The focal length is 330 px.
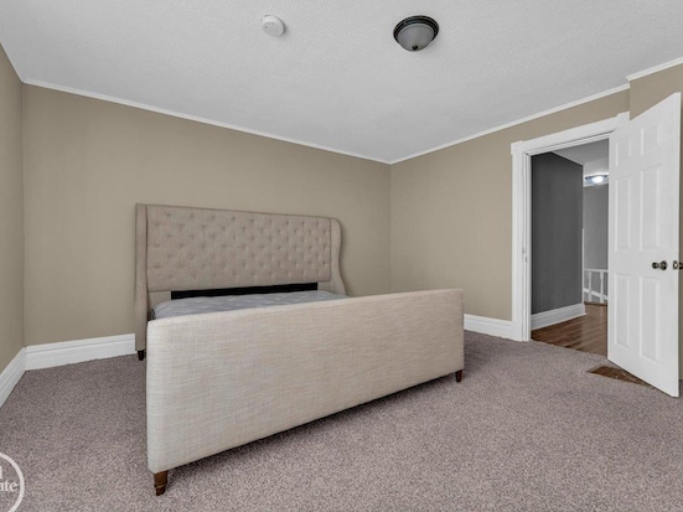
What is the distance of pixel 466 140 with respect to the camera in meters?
4.01

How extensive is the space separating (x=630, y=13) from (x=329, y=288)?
3470 millimetres

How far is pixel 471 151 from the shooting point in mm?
3954

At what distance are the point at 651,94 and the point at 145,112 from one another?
14.2ft

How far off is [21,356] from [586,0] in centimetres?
447

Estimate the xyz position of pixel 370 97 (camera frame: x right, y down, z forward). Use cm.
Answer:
(26, -143, 301)

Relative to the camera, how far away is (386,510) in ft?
4.02

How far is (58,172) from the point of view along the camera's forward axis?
288 centimetres

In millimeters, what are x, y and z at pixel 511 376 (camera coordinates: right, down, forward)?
(1303, 920, 2512)

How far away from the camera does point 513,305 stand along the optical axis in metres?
3.56

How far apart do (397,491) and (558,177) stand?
490cm

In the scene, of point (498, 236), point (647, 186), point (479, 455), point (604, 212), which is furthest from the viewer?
point (604, 212)

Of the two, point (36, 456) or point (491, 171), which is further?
point (491, 171)

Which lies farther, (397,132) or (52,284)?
(397,132)

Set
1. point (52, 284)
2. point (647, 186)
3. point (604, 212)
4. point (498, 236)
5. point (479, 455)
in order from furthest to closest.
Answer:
point (604, 212)
point (498, 236)
point (52, 284)
point (647, 186)
point (479, 455)

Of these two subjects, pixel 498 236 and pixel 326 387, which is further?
pixel 498 236

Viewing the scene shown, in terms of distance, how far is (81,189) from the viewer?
2965mm

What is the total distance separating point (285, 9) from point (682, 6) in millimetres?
2244

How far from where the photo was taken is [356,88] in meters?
2.84

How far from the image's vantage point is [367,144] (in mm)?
4307

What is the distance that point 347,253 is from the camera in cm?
460

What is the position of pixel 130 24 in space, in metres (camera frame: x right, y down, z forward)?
(-1.28, -1.41, 2.07)

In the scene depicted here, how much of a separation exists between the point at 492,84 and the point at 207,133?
2.79m
